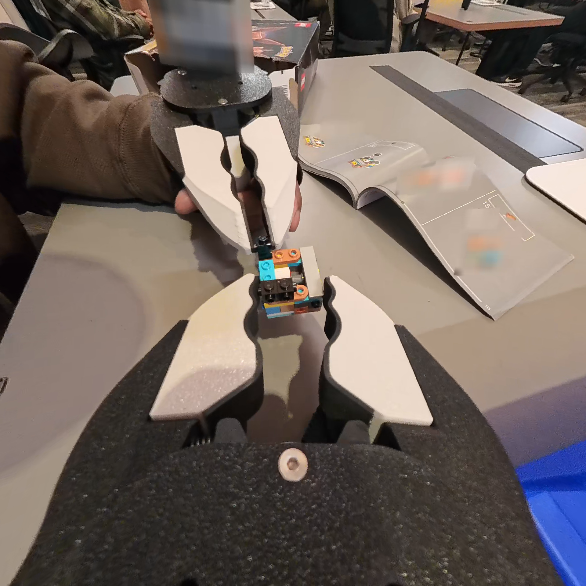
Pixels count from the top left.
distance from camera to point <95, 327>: 7.7 inches
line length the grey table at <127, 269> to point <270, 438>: 7.8 inches
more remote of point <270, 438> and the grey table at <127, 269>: the grey table at <127, 269>
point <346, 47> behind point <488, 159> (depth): 55.7 inches
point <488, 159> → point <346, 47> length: 83.3 inches
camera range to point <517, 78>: 108.5 inches
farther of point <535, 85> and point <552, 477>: point <535, 85>
